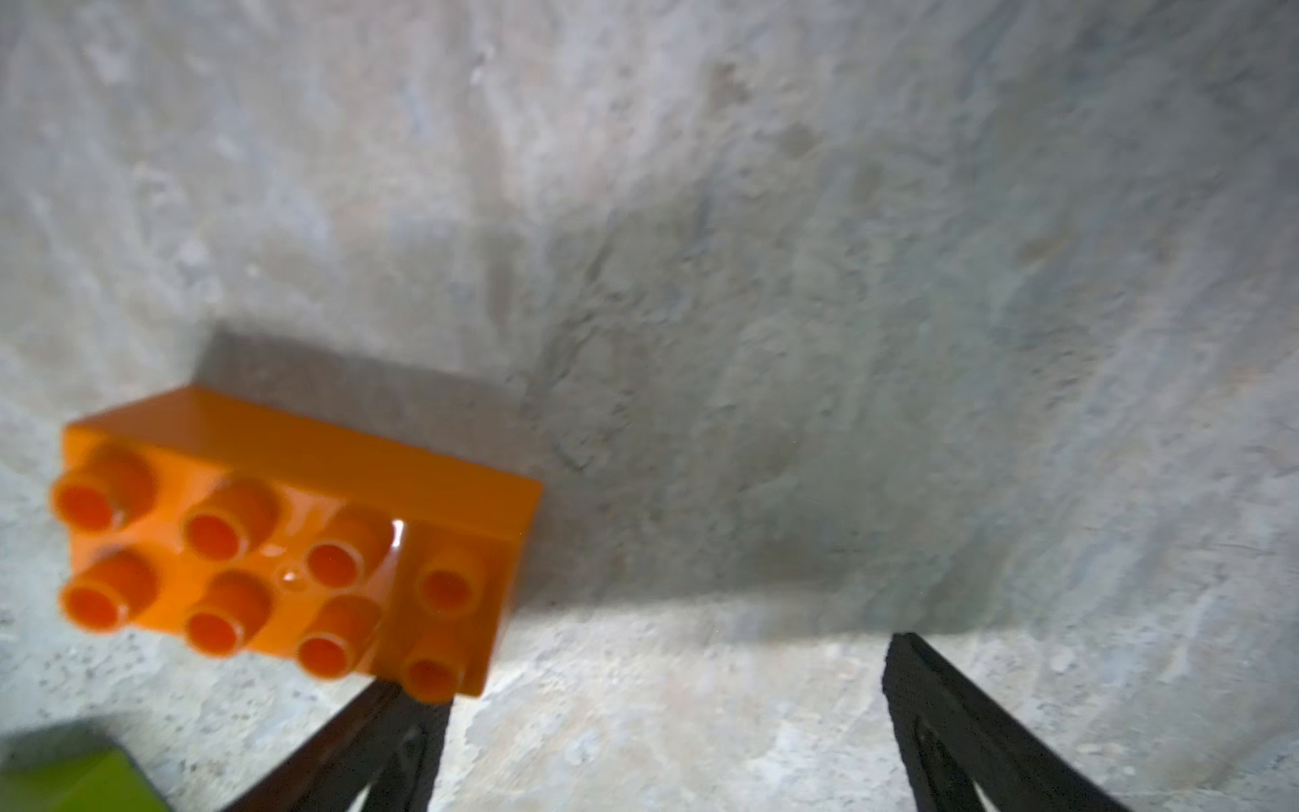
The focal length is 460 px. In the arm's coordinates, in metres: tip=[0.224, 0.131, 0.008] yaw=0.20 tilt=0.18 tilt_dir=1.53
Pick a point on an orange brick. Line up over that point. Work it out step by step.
Orange brick: at (277, 534)
Where the gripper would land: (662, 628)
Offset right in the image: about -0.060 m
Offset up in the image: about 0.038 m
Image right, in the arm's axes = (cos(yaw), sin(yaw)) = (cos(0.20), sin(0.20)) = (0.980, 0.199)
Image up, in the arm's axes = (-sin(yaw), cos(yaw)) = (-0.199, 0.980)
Move = offset right * image right + offset up * image up = -0.060 * (0.980, 0.199) + 0.038 * (-0.199, 0.980) = (-0.066, 0.025) m
New position = tip + move = (0.224, 0.131) + (-0.066, 0.025) = (0.158, 0.156) m
Distance to move = sqrt((-0.066)^2 + 0.025^2) = 0.071 m
Lined up to begin with (within 0.02 m)? 0.071 >= 0.02, so no
